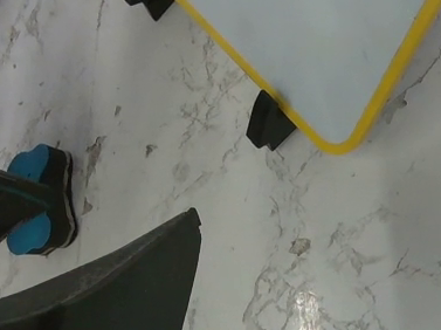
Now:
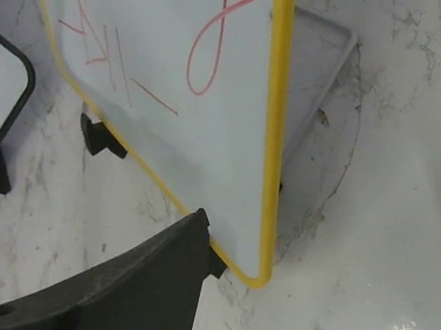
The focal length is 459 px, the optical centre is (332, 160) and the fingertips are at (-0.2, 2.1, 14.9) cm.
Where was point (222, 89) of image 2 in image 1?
out of view
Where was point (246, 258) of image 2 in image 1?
[335, 121]
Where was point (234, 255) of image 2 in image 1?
[315, 121]
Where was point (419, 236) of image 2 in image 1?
out of view
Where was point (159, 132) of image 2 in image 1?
out of view
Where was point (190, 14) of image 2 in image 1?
out of view
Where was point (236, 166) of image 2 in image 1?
[369, 14]
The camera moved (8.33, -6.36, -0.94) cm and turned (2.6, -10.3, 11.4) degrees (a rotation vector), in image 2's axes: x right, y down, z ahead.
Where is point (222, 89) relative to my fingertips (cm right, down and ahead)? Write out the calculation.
Same point in image 1: out of view, so can't triangulate
Depth: about 19.1 cm
Right of the camera = (x - centre x) * depth / focal length = (222 - 332) * 19.1 / 459 = -4.6 cm
Down from the camera = (y - centre y) * depth / focal length = (89 - 160) * 19.1 / 459 = -3.0 cm
Offset = (right, down, depth) - fingertips = (-4.6, -3.0, 19.1) - (-0.2, 2.1, 14.9) = (-4.4, -5.1, 4.2) cm
Would the fingertips close on that exact spot? no
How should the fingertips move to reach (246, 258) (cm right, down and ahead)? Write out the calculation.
Same point in image 1: (335, 121)
Lens distortion: small
Without the rotation = (335, 121) rotated by (-2.6, 10.3, -11.4) degrees = (412, 133)
Disparity in x = 412 - 246 = 166 px
Pixels from centre = 412 - 332 = 80 px
Depth = (focal length * move right - pixels from centre * move ahead) / disparity = (459 * 8.33 - 80 * (-0.94)) / 166 = (3823.47 - (-75.2)) / 166 = 3898.67 / 166 = 23.5 cm
Right of the camera = (x - centre x) * depth / focal length = (246 - 332) * 23.5 / 459 = -4.4 cm
Down from the camera = (y - centre y) * depth / focal length = (258 - 160) * 23.5 / 459 = 5.0 cm
Offset = (right, down, depth) - fingertips = (-4.4, 5.0, 23.5) - (-0.2, 2.1, 14.9) = (-4.2, 2.9, 8.6) cm
Would the fingertips close on that exact spot? no
